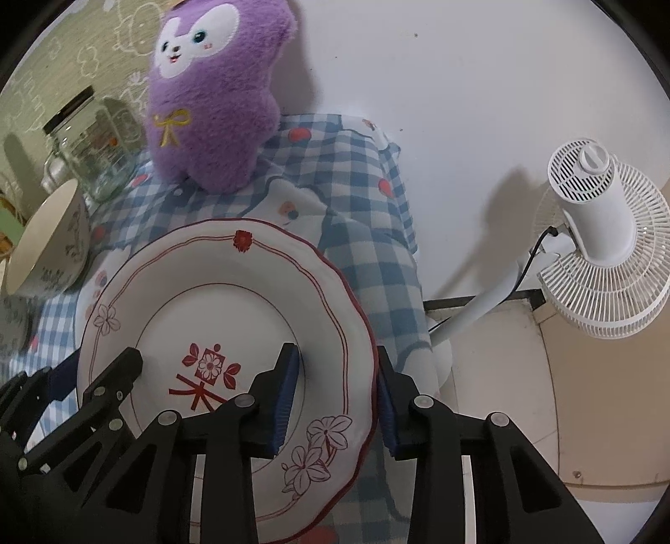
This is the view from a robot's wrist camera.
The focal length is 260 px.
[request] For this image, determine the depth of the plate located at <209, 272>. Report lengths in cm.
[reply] The distance from the camera to the plate located at <209, 272> is 14.3 cm.
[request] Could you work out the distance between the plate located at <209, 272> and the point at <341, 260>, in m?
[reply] The actual distance between the plate located at <209, 272> and the point at <341, 260> is close to 0.080 m.
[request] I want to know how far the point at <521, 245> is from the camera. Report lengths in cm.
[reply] The depth of the point at <521, 245> is 54.0 cm.
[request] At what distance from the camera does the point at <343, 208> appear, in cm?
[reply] The camera sees the point at <343, 208> at a depth of 17.6 cm.
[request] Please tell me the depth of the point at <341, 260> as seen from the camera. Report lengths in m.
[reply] The distance from the camera to the point at <341, 260> is 0.152 m.
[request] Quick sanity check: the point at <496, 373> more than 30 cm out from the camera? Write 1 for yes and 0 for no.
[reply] 1
